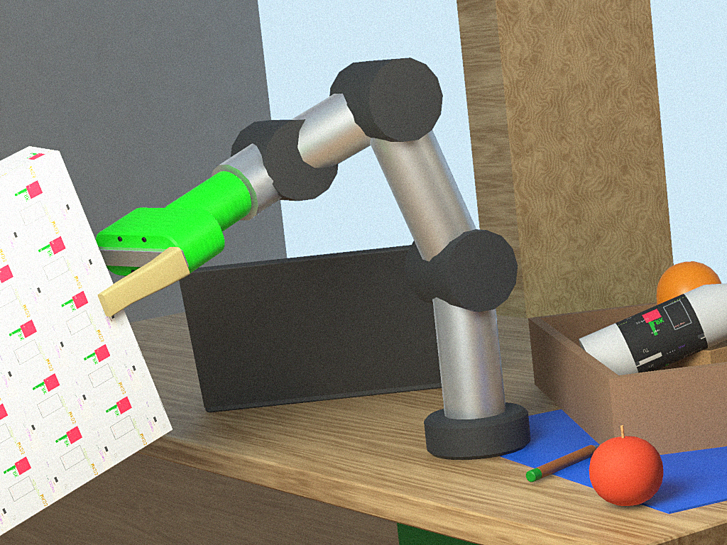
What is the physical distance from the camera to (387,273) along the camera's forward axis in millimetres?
2062

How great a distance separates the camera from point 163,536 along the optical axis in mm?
4906

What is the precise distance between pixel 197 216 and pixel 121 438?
20.4cm

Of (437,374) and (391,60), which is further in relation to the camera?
(437,374)

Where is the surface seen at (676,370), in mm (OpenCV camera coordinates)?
(281, 88, 1719)

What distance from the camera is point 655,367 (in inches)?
75.63

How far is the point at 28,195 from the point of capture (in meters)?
1.56

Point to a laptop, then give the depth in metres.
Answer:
[309, 330], 2.105 metres

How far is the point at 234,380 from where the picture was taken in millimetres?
2144

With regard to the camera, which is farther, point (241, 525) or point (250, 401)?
point (241, 525)

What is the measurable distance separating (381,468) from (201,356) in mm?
384

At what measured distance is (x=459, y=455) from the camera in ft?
5.87

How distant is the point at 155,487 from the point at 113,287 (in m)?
3.93

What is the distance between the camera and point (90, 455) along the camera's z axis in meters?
1.62

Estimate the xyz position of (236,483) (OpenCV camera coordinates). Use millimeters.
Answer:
(-359, 598, 5414)

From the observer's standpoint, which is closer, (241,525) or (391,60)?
(391,60)

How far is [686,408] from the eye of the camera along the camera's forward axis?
1724mm

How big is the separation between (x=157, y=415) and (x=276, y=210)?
5699 millimetres
